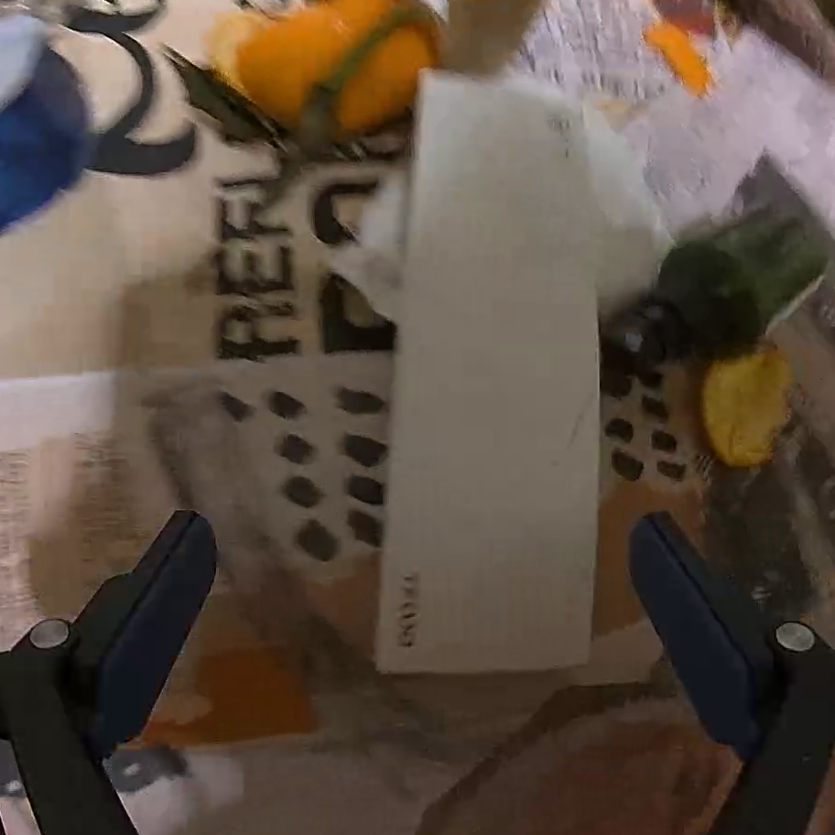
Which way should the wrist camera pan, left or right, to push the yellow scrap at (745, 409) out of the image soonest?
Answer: left
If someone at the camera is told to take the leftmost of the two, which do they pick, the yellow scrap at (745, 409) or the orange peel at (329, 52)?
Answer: the orange peel
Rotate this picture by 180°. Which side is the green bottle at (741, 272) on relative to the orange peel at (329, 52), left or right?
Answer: left
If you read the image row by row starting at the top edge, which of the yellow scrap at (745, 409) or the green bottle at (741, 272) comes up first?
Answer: the green bottle
